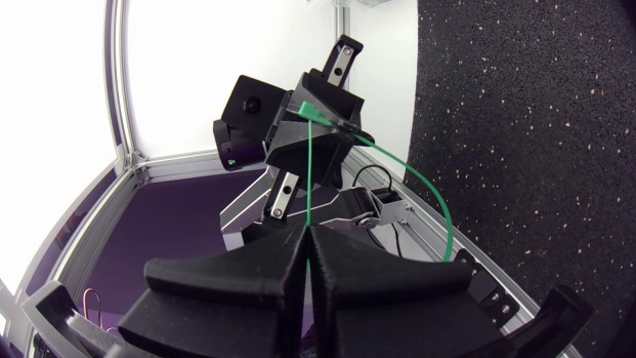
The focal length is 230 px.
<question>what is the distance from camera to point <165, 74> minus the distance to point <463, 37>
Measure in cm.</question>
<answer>29.9 cm</answer>
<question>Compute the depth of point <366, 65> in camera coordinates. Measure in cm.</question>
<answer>60.2 cm</answer>
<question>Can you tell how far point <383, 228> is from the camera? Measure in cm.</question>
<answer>65.0 cm</answer>
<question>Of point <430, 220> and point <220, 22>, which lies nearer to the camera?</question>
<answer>point <430, 220></answer>
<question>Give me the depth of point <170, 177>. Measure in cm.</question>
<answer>68.4 cm</answer>
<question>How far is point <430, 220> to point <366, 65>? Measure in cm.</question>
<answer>45.5 cm</answer>
